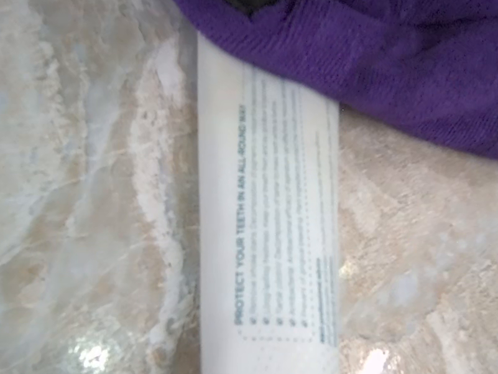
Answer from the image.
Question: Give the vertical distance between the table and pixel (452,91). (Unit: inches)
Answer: 0.6

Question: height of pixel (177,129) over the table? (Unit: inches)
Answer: 0.0

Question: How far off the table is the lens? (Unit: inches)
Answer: 4.3

